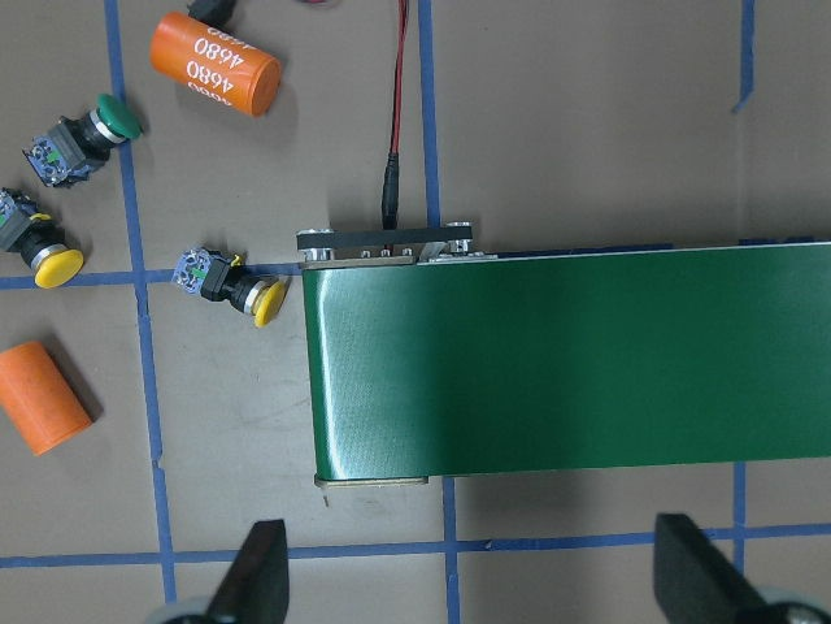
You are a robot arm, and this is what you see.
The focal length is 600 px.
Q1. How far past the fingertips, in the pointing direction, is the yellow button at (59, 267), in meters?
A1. 0.304 meters

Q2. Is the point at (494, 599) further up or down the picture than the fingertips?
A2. down

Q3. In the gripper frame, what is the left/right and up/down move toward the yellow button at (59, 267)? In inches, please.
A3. 11.4 inches to the left, 2.3 inches up

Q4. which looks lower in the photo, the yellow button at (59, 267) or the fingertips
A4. the fingertips

